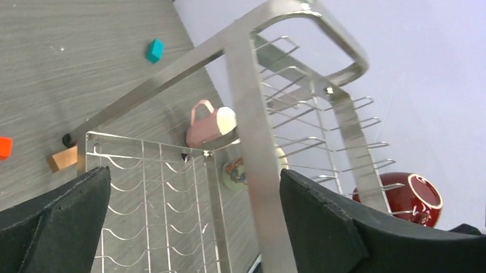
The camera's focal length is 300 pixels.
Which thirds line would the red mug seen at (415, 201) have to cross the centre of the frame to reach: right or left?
left

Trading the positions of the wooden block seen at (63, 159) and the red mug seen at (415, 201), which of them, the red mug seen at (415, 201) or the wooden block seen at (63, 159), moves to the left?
the red mug

